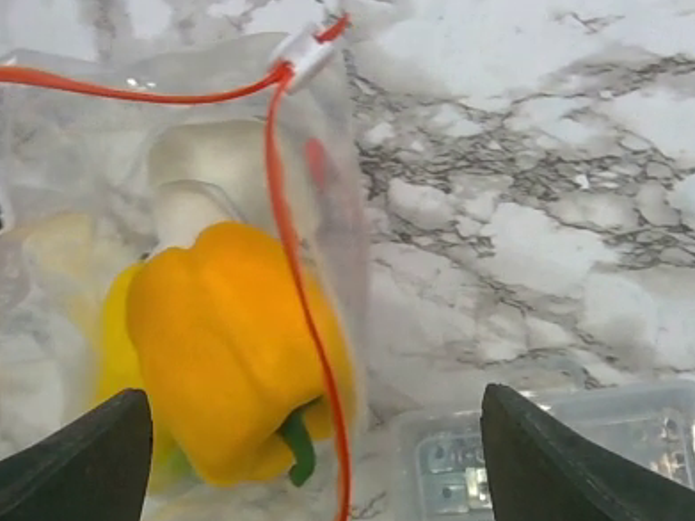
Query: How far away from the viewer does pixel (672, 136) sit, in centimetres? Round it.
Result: Approximately 35 cm.
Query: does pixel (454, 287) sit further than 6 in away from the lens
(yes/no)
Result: Yes.
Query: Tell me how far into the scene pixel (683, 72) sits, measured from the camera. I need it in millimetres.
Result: Approximately 353 mm.
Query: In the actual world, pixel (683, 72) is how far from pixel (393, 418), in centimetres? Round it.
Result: Approximately 23 cm.
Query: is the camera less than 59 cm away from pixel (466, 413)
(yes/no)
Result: Yes.
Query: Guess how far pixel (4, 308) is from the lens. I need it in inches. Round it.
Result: Approximately 18 in.
